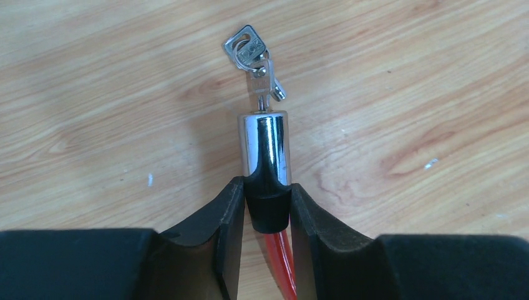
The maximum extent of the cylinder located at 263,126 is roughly 6cm.
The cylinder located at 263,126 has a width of 2cm.
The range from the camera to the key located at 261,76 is 14cm.
